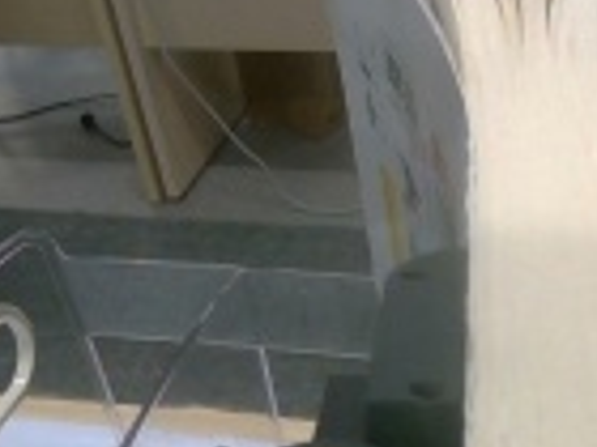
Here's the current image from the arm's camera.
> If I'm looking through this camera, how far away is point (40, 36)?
It's roughly 1784 millimeters from the lens.
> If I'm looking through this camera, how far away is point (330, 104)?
It's roughly 2007 millimeters from the lens.
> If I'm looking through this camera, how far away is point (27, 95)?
It's roughly 2384 millimeters from the lens.
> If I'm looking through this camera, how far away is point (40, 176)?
It's roughly 2053 millimeters from the lens.
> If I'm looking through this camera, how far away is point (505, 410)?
It's roughly 74 millimeters from the lens.
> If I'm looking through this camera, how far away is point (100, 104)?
It's roughly 2271 millimeters from the lens.
